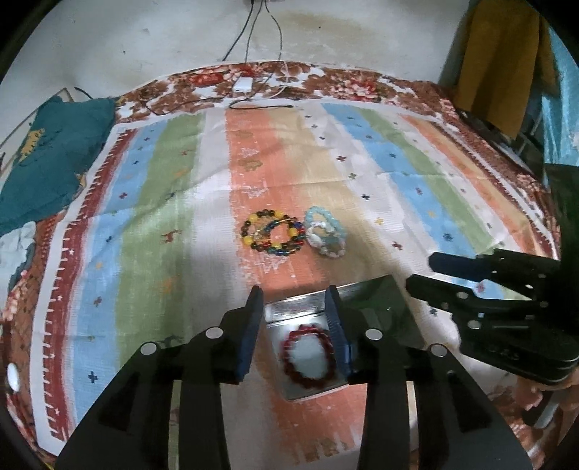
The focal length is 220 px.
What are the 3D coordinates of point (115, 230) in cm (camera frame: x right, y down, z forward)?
(-30.2, -1.5, 28.8)

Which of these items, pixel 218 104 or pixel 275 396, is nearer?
pixel 275 396

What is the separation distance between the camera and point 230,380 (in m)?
0.06

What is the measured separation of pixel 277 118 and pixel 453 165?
0.55m

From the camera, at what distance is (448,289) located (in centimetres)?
11.9

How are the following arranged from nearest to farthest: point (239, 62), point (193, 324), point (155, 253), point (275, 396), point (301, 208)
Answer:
point (275, 396), point (193, 324), point (155, 253), point (301, 208), point (239, 62)

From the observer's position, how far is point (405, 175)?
433 millimetres

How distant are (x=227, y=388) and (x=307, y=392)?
0.08 meters

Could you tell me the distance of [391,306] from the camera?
0.699ft

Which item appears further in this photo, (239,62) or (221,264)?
(239,62)

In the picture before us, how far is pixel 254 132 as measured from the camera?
0.49 meters

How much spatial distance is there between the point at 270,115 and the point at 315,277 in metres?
0.48

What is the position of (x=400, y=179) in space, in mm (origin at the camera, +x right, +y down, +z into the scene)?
(226, -125, 419)

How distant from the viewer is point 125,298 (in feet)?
0.75

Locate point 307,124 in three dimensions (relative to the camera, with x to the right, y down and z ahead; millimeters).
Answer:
(37, -307, 541)

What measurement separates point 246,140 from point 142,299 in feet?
1.29

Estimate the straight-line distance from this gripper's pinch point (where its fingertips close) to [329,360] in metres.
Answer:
0.14

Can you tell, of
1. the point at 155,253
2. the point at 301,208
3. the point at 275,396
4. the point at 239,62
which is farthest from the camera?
the point at 239,62

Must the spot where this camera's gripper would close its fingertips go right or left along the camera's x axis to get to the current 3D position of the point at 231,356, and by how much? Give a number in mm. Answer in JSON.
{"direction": "left", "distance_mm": 22}

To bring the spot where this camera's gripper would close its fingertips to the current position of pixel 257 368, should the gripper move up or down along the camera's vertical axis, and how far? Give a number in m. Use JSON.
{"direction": "down", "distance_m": 0.101}

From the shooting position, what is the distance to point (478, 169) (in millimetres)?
562

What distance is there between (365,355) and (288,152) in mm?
436

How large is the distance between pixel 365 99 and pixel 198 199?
775 mm

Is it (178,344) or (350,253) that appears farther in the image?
(350,253)

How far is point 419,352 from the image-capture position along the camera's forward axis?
63mm

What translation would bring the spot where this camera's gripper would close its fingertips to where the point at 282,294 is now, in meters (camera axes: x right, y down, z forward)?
(-0.013, 0.032, 0.131)

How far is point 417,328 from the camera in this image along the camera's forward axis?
181mm
